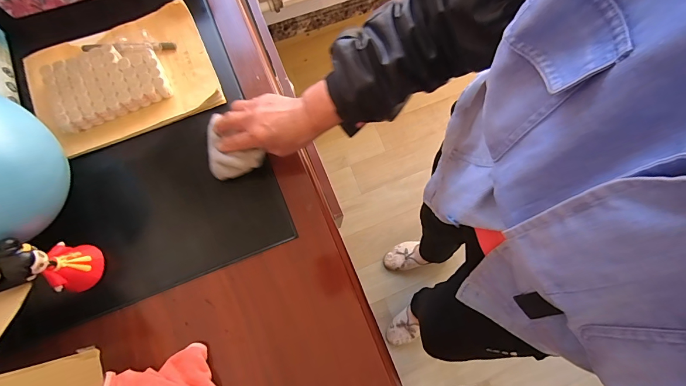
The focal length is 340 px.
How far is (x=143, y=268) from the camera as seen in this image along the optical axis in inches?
18.07

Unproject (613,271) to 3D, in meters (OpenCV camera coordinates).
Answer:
(0.153, 0.045, 0.192)

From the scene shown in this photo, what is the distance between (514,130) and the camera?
0.834ft

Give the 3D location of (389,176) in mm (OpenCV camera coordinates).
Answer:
(178, -64, 1297)

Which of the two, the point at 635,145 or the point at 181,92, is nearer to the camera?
the point at 635,145

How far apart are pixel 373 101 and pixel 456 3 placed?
127 millimetres

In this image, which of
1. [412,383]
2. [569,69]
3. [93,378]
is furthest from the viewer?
[412,383]

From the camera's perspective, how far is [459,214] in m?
0.373

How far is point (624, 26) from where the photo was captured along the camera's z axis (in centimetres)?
16.9

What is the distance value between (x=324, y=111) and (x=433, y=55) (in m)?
0.139

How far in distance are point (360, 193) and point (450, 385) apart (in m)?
0.707

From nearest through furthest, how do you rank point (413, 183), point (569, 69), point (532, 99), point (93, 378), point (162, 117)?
point (569, 69) → point (532, 99) → point (93, 378) → point (162, 117) → point (413, 183)

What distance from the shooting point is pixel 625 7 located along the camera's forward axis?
17.1 centimetres

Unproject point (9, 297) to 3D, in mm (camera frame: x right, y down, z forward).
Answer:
(-361, 114, 366)

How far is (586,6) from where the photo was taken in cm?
18.4

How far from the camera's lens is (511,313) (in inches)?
16.19

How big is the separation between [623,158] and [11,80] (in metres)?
0.744

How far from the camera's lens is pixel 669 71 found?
0.156 meters

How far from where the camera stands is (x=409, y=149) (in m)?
1.318

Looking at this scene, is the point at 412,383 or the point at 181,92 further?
the point at 412,383

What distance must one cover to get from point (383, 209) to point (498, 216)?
0.916 meters

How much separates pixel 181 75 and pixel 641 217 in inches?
22.04
